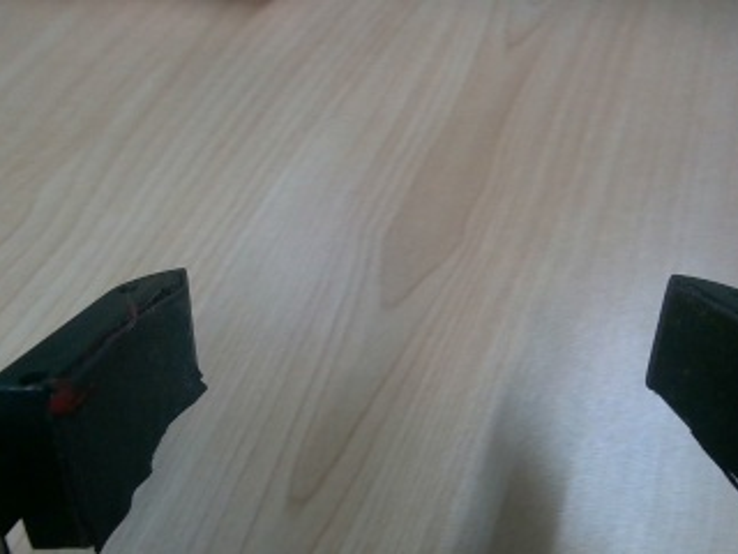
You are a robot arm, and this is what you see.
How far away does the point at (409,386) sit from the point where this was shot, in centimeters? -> 13.8 cm
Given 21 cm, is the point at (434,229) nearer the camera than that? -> yes
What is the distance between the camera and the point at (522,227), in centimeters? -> 16.1 cm
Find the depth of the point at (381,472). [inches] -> 5.0 in
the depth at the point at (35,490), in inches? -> 2.4 in
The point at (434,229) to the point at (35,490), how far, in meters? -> 0.126 m
